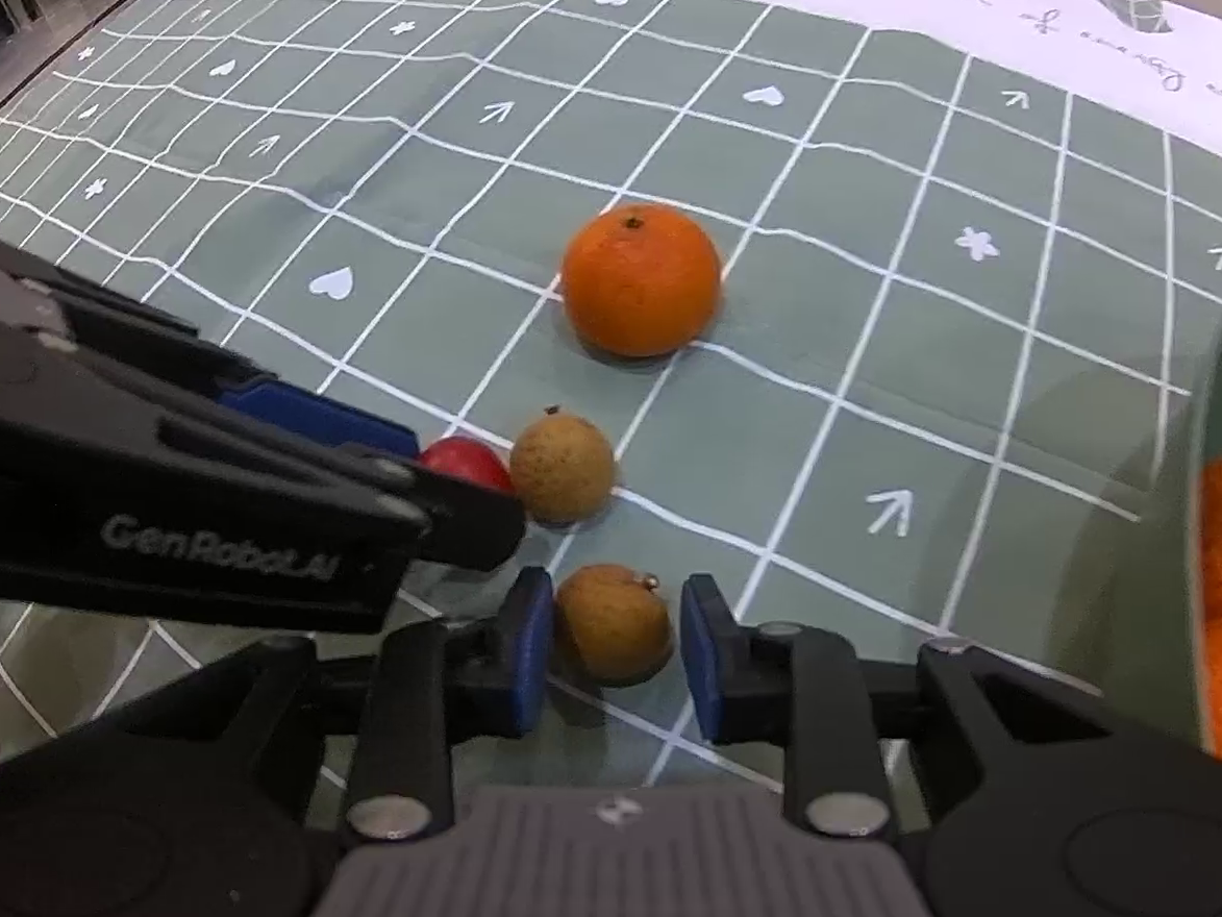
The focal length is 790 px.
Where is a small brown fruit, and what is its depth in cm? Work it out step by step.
Location: (559, 459)
Edges: (527, 428), (598, 511)
Size in pixels = √((598 - 527)² + (511 - 428)²) = 109 px
Physical size ≈ 2.6 cm
Distance from the camera = focal length × physical size / size in pixels = 790 × 2.6 / 109 = 18.8 cm
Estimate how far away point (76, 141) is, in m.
0.35
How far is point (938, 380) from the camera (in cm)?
20.9
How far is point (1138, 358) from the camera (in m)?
0.20
